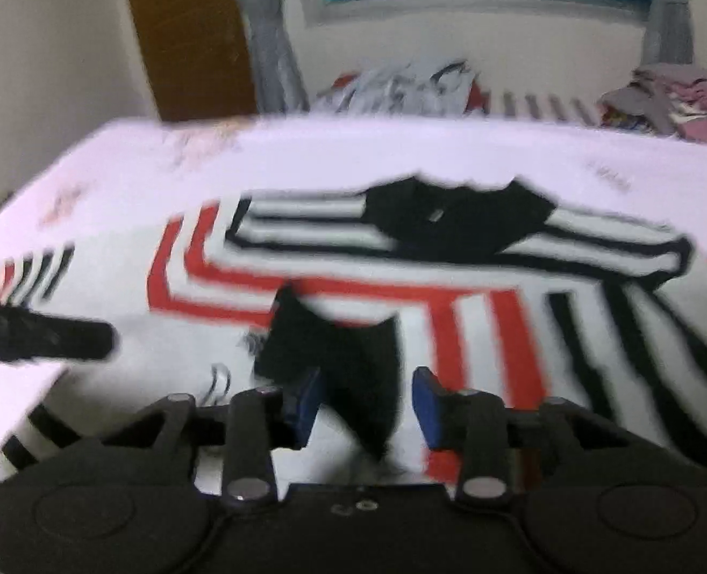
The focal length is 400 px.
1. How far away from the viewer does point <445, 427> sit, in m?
Roughly 0.094 meters
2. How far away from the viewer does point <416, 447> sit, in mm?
Roughly 170 millimeters
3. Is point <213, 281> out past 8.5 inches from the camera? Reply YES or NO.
YES
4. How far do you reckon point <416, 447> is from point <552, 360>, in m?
Roughly 0.085 meters
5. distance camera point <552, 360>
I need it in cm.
Roughly 18.8 centimeters
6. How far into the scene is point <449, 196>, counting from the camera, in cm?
Roughly 32.7 centimeters
